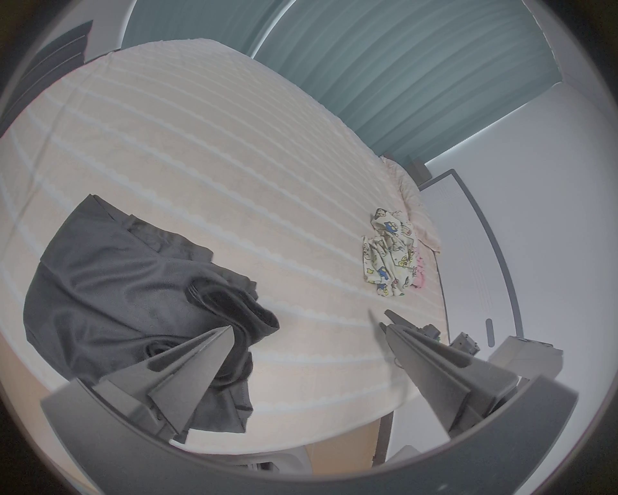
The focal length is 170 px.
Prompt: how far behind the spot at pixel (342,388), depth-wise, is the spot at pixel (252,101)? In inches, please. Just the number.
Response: 6.7

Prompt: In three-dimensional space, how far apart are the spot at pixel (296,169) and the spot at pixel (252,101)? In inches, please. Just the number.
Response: 12.6

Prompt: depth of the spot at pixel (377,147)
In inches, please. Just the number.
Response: 55.3

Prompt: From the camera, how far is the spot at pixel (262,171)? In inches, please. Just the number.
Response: 13.3

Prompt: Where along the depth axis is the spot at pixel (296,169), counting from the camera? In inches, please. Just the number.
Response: 16.4

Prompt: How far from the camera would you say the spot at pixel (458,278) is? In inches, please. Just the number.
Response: 32.6

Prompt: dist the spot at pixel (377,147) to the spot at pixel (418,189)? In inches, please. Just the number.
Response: 22.4

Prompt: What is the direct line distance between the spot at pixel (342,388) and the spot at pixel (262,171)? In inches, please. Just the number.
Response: 18.7

